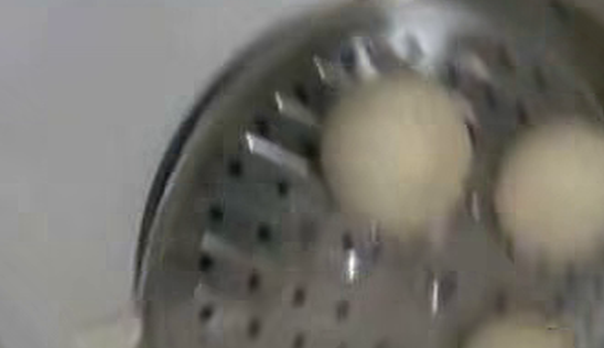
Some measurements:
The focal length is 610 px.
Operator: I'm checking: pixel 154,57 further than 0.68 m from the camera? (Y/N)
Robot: N
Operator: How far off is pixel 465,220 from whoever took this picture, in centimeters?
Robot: 32.3 cm
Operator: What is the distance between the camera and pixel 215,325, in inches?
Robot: 11.7 in
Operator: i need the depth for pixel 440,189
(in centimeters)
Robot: 27.4 cm
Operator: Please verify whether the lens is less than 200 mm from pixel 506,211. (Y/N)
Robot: N
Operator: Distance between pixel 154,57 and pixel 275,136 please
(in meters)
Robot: 0.168 m
